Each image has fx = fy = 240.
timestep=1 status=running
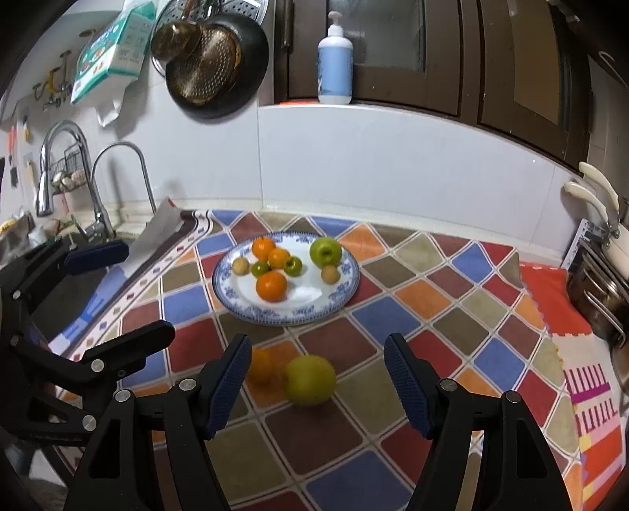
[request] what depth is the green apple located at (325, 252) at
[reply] The green apple located at (325, 252) has a depth from the camera of 35.5 centimeters.
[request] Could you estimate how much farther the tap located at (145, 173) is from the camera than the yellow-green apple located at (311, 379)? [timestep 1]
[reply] The distance from the camera to the tap located at (145, 173) minus the distance to the yellow-green apple located at (311, 379) comes out to 17.4 centimeters.
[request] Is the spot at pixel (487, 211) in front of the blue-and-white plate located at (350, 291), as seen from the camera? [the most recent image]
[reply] No.
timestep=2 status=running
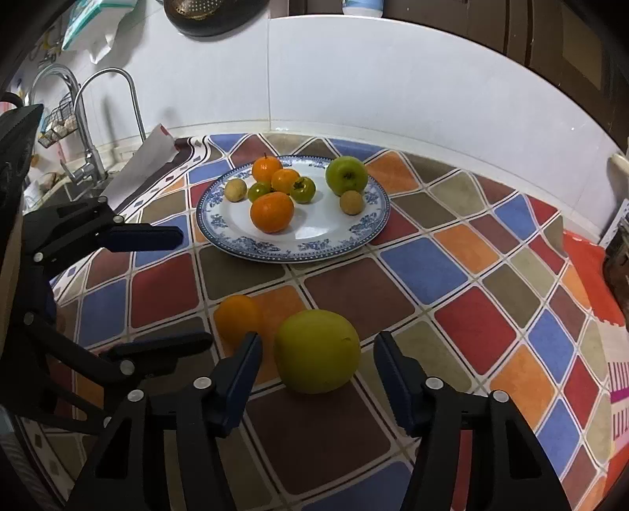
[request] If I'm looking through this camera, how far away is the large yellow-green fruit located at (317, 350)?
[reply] Looking through the camera, the large yellow-green fruit located at (317, 350) is about 11.5 centimeters away.
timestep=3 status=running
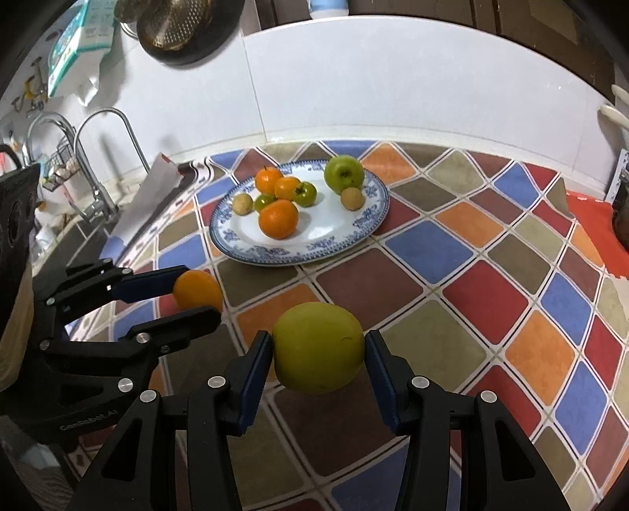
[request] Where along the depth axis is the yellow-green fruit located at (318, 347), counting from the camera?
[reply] The yellow-green fruit located at (318, 347) appears at a camera distance of 10.4 centimeters.
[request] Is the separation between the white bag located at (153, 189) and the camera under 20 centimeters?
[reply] No.
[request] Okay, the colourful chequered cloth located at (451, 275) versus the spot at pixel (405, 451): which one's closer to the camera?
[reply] Out of the colourful chequered cloth located at (451, 275) and the spot at pixel (405, 451), closest to the camera is the spot at pixel (405, 451).
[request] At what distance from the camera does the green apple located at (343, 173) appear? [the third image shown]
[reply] The green apple located at (343, 173) appears at a camera distance of 26.5 centimeters.
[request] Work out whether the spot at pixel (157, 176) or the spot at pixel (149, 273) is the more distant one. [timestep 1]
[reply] Out of the spot at pixel (157, 176) and the spot at pixel (149, 273), the one further from the camera is the spot at pixel (157, 176).
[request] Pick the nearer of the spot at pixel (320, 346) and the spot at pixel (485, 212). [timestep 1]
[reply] The nearer to the camera, of the spot at pixel (320, 346) and the spot at pixel (485, 212), is the spot at pixel (320, 346).
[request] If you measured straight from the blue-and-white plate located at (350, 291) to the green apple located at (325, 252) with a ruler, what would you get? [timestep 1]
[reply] The estimated distance from the green apple located at (325, 252) to the blue-and-white plate located at (350, 291) is 7.2 centimeters.
